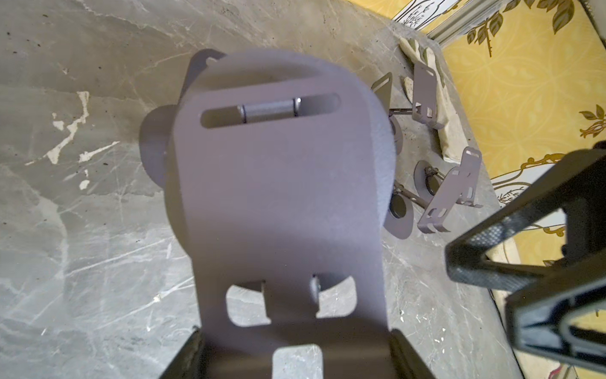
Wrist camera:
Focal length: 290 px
How far is the spot at [129, 28] from where the picture was taken? Measure in inches. Round it.
about 10 in
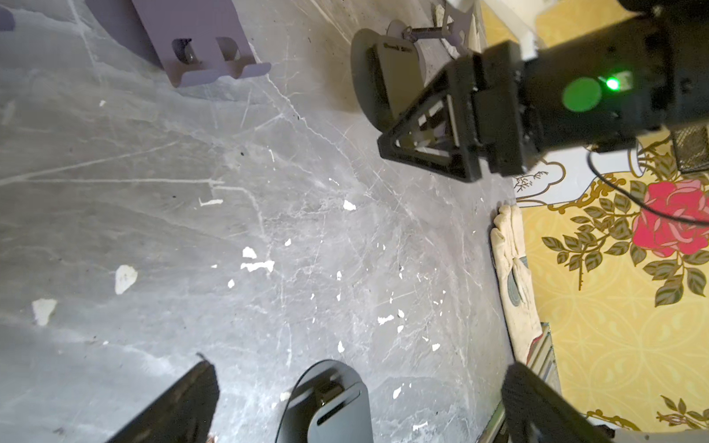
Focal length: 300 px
How far is the spot at [469, 436] from where the picture was taken? Measure in inches. Round it.
about 15 in
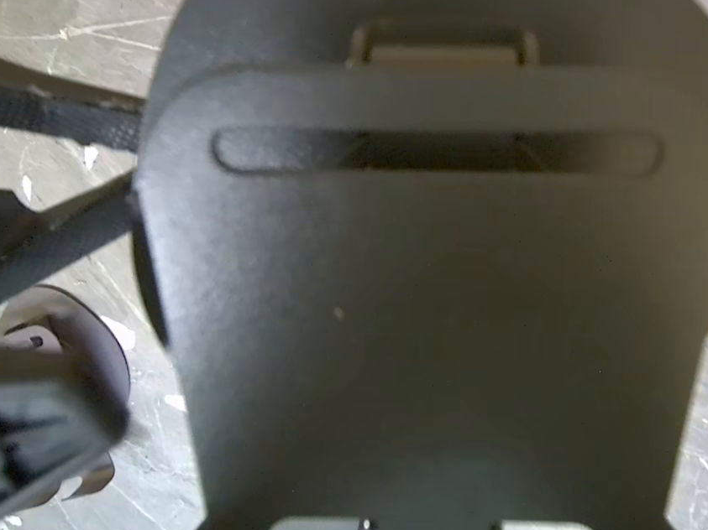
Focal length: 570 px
How far is the spot at [638, 497] from where the picture was taken? Measure in inches. Round it.
about 3 in
